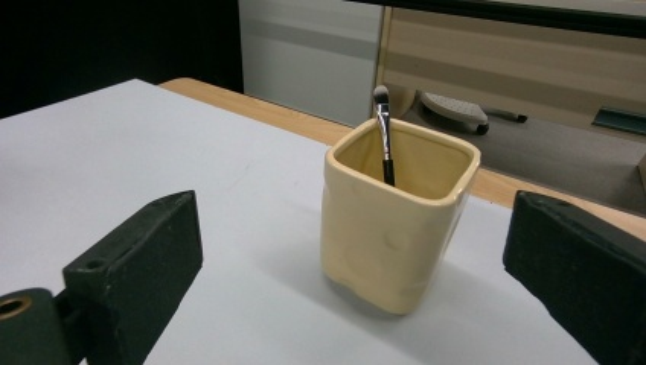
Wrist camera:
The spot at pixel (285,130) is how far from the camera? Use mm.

497

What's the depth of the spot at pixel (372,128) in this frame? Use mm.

236

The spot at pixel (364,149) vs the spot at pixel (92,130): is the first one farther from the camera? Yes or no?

no

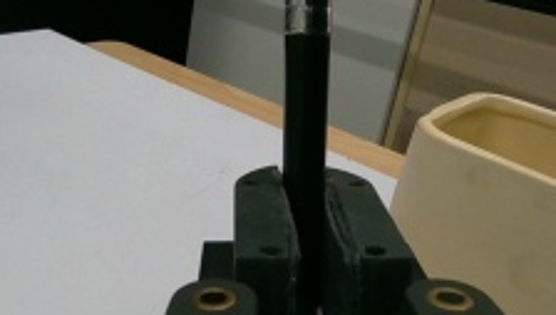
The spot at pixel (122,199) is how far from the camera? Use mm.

321

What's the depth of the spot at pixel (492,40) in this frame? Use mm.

1322

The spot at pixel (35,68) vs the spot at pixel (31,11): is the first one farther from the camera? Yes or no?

no

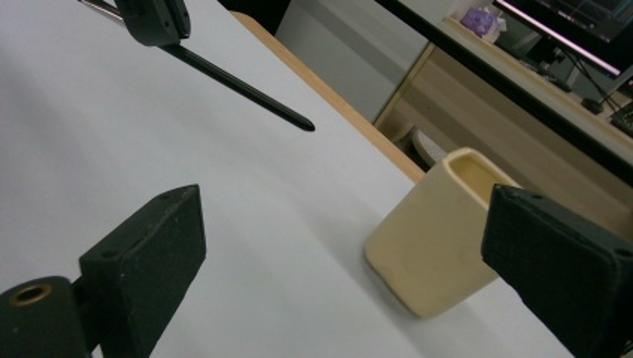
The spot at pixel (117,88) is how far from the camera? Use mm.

286

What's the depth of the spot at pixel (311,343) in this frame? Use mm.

201

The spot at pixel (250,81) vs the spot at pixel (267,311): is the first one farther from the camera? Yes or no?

yes

